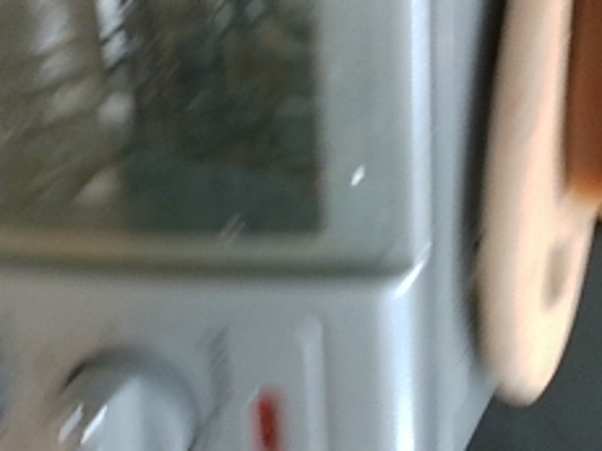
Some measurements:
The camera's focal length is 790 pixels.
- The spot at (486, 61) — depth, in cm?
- The spot at (486, 61) is at a depth of 20.0 centimetres.
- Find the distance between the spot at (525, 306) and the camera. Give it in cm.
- The spot at (525, 306) appears at a camera distance of 20.1 centimetres.
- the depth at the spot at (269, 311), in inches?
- The spot at (269, 311) sits 7.5 inches from the camera.
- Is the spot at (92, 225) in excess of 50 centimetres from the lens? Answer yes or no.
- no
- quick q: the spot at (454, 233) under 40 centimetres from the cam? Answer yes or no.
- yes
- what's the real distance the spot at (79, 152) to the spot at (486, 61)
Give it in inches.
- From the spot at (79, 152) to the spot at (486, 61) it is 4.2 inches.
